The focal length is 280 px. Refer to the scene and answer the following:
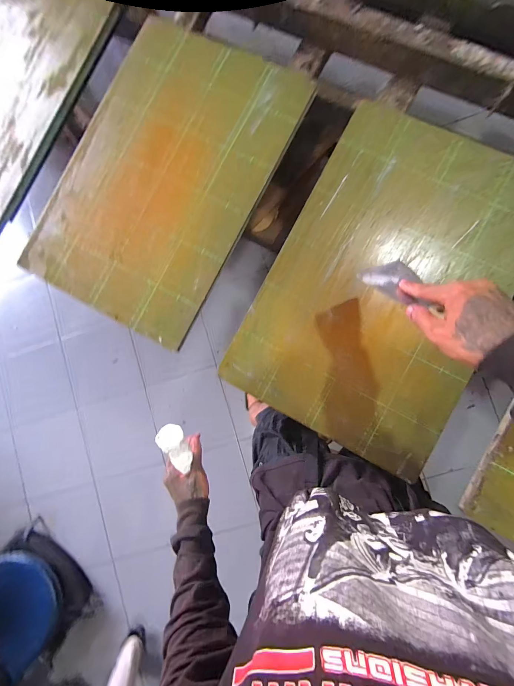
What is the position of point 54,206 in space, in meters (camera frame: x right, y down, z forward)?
(-0.417, -0.281, 0.585)

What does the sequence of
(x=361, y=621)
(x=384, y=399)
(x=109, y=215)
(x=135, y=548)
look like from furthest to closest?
(x=135, y=548)
(x=109, y=215)
(x=384, y=399)
(x=361, y=621)

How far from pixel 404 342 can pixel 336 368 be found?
5.01 inches

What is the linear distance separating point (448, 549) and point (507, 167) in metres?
0.615

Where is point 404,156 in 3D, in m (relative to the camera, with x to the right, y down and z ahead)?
(0.273, -0.344, 0.525)

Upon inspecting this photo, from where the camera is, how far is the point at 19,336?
58.55 inches

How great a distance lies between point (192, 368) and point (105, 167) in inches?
38.75

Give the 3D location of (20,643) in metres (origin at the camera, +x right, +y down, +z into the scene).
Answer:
(-1.027, 1.301, 1.235)

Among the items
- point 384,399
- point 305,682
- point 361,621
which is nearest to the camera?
point 305,682

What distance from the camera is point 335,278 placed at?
20.64 inches

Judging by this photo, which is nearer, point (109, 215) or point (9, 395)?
point (109, 215)

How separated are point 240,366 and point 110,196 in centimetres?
43.0

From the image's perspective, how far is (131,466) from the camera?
1.471 metres

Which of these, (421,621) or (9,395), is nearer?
(421,621)

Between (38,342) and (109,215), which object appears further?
(38,342)

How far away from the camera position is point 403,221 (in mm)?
518

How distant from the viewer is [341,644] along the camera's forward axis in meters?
0.204

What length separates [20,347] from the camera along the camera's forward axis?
149.2 cm

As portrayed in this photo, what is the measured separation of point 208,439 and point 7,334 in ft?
3.915

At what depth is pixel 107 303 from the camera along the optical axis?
1.834 feet

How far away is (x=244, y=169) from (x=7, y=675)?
2075mm

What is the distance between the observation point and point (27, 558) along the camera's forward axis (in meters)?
1.342

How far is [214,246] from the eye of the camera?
1.825 feet
